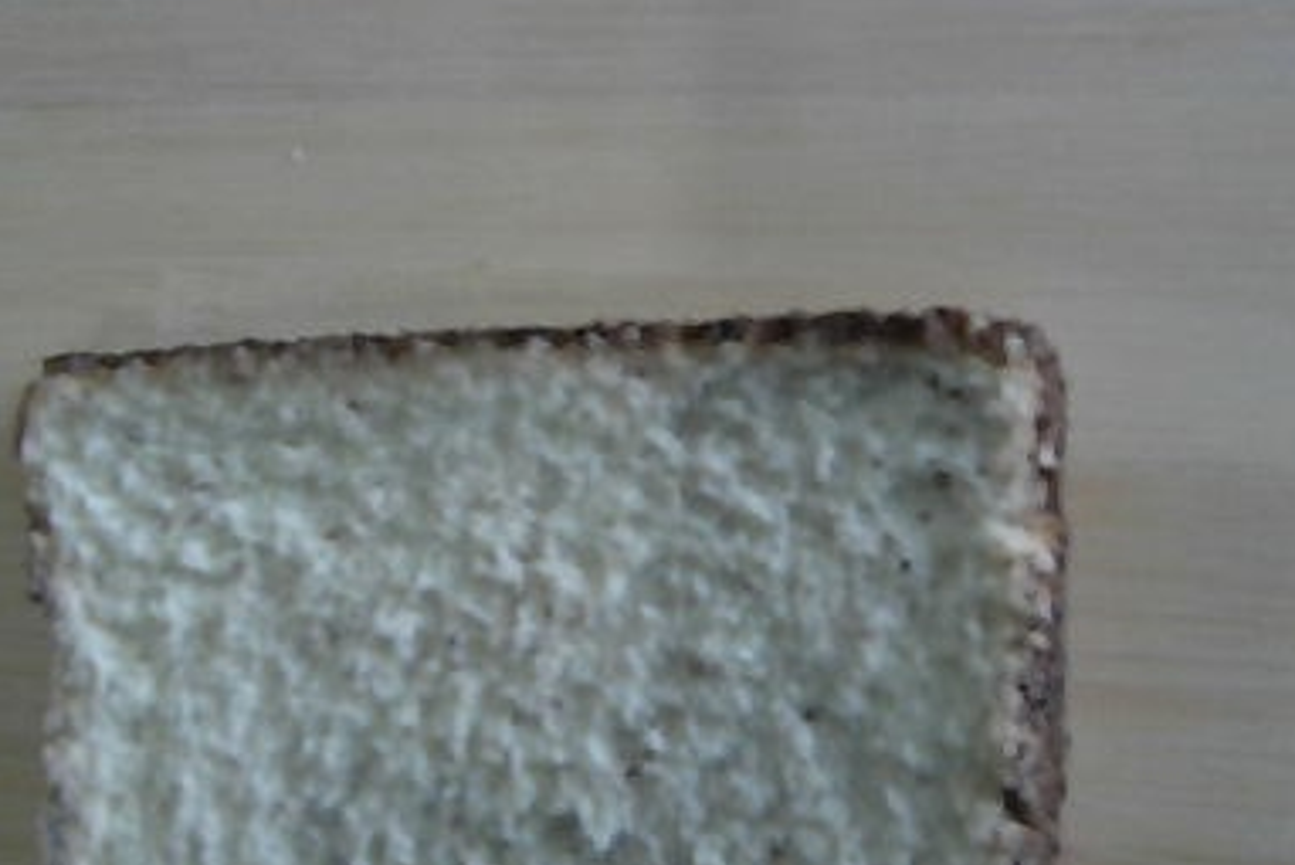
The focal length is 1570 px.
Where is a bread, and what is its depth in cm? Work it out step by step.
Pixel: (550, 747)
Opposite edges: (51, 778), (1058, 759)
Span in the image = √((1058 − 51)² + (778 − 759)²) = 1007 px
Actual span ≈ 9.4 cm
Depth = focal length × actual span / span in the image = 1570 × 9.4 / 1007 = 14.7 cm
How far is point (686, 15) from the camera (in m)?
0.18
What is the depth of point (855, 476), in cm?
14.1
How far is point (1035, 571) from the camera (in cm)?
13.6
